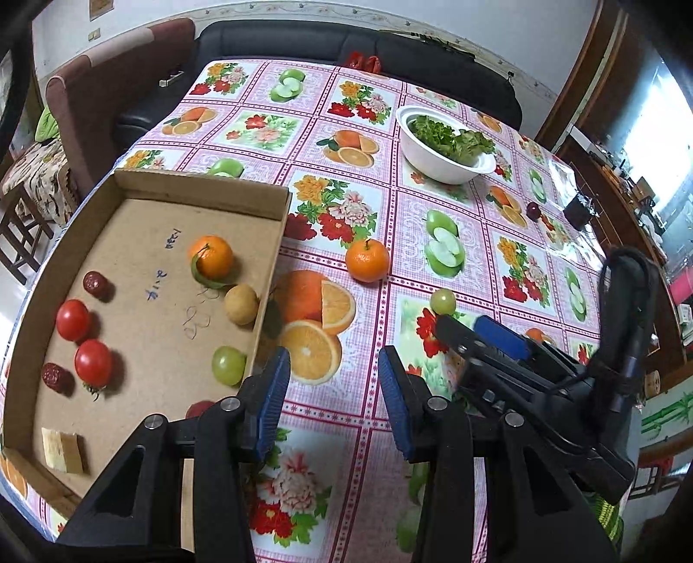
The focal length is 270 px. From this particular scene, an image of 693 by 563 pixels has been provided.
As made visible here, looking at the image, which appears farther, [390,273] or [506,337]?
[390,273]

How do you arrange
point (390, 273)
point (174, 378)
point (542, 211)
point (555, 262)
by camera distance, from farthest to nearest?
point (542, 211) → point (555, 262) → point (390, 273) → point (174, 378)

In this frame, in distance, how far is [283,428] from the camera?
15.4cm

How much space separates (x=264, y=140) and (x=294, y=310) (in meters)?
0.233

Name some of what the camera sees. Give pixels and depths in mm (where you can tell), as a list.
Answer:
- table (433, 225): 269 mm
- leaf (196, 272): 170 mm
- pale yellow block (62, 448)
- loose orange (367, 259): 201 mm
- tan round fruit (241, 304): 169 mm
- cardboard box (264, 283)

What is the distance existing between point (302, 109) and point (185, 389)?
0.385 metres

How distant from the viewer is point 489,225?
29.1 centimetres

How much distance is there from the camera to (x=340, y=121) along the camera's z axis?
0.340 metres

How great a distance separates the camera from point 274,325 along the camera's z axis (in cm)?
19.0

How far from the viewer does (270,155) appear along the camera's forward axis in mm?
285

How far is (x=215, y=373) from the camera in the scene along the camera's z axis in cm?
14.9

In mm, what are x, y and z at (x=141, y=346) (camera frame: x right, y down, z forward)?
(-139, 45, 154)

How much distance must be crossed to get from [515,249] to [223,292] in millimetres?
331

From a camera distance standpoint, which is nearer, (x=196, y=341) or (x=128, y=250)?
(x=196, y=341)

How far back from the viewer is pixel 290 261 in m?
0.220

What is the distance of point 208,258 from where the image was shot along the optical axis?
0.172 meters

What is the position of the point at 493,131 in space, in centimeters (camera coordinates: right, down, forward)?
(31.3, -29.8, 38.8)

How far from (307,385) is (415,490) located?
11.3 cm
